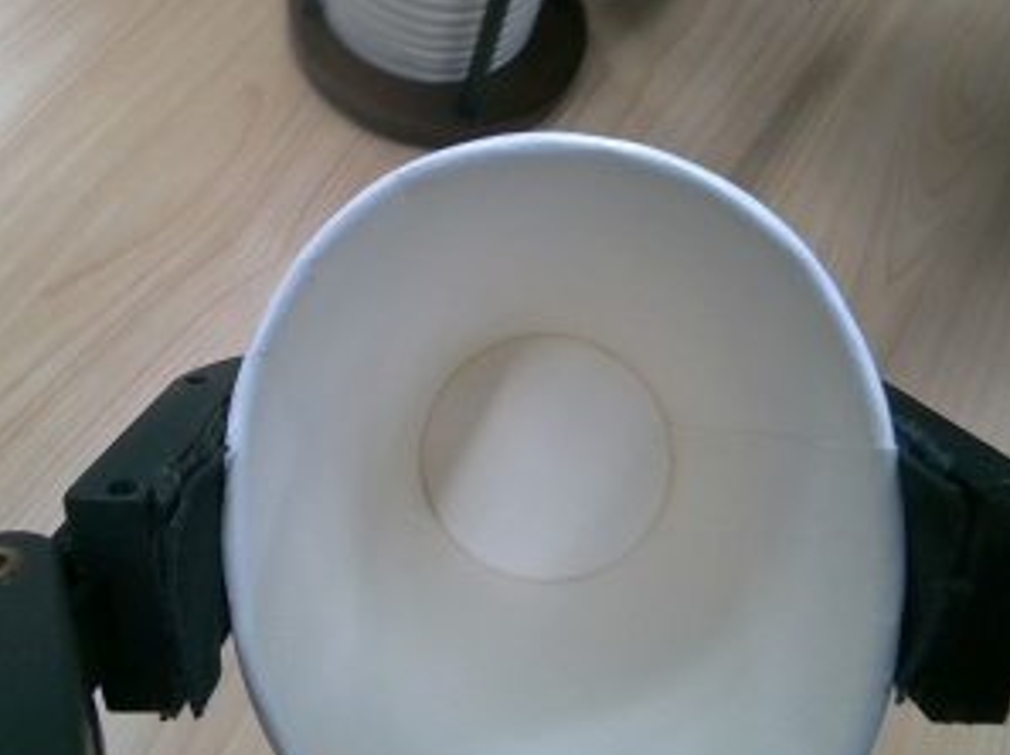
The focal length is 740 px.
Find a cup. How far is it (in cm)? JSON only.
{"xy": [559, 481], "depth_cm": 14.3}
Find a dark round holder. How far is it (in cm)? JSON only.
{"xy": [423, 103], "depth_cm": 24.6}
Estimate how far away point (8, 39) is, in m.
0.245
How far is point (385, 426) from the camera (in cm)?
12.1
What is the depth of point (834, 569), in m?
0.085
